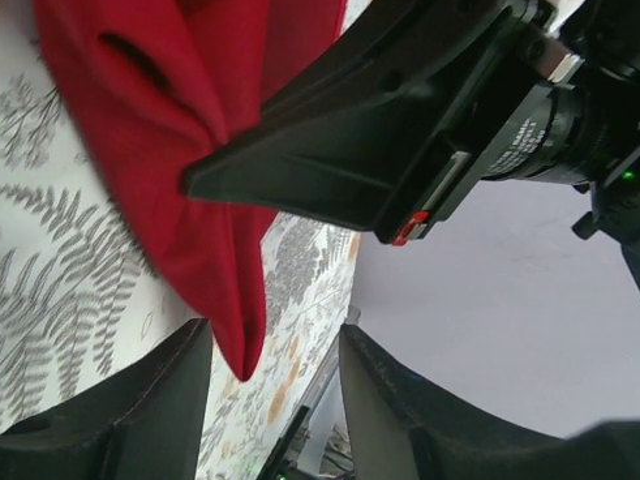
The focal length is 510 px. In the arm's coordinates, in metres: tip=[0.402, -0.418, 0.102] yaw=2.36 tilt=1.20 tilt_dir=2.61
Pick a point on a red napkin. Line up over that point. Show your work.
Red napkin: at (167, 46)
Spot straight below the gripper: (66, 271)
Gap right in the picture ≈ 0.024 m
Gap up in the picture ≈ 0.070 m
Picture right, in the arm's axes = (cos(yaw), sin(yaw)) = (cos(2.36), sin(2.36)) = (-0.710, 0.704)
Picture up, in the arm's axes = (-sin(yaw), cos(yaw)) = (-0.704, -0.710)
Move = gap right × picture right + gap up × picture up = 0.024 × (-0.710, 0.704) + 0.070 × (-0.704, -0.710) = (-0.066, -0.033) m
Goal = tip + move = (0.402, -0.418) + (-0.066, -0.033) = (0.336, -0.451) m
Distance to move = √((-0.066)² + (-0.033)²) = 0.074 m
Lined up already (within 0.02 m)? 0.074 ≥ 0.02, so no
